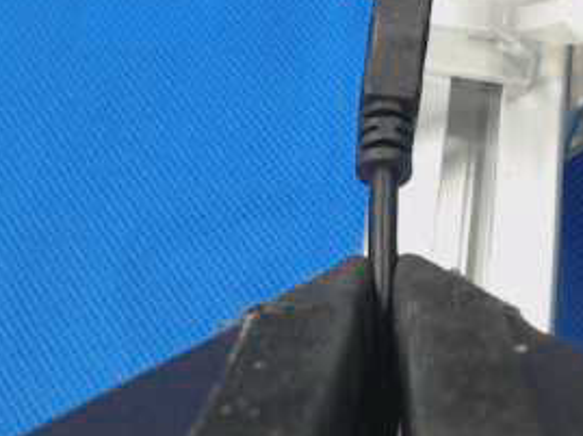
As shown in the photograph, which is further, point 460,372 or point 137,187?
point 137,187

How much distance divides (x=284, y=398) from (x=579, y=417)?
0.021 m

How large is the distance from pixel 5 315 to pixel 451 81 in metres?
0.082

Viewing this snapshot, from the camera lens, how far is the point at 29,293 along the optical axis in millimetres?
234

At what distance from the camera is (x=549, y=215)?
0.687 ft

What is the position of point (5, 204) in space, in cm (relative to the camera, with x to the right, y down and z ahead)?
(-4.8, -0.2, 24.3)

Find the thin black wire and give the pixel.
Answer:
(384, 204)

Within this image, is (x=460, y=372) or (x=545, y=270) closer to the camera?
(x=460, y=372)

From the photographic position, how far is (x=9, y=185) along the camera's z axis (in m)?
0.245

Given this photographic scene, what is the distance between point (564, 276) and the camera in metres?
0.233

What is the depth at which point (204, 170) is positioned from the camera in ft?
0.804

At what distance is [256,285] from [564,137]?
5.6 centimetres

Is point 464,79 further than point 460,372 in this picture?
Yes

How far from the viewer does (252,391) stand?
0.336ft

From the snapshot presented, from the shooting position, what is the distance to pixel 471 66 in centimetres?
21.6

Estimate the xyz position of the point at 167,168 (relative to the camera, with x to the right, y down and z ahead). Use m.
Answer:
(-0.021, -0.009, 0.245)

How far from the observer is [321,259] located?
235mm

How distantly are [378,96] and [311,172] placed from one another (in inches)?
3.15
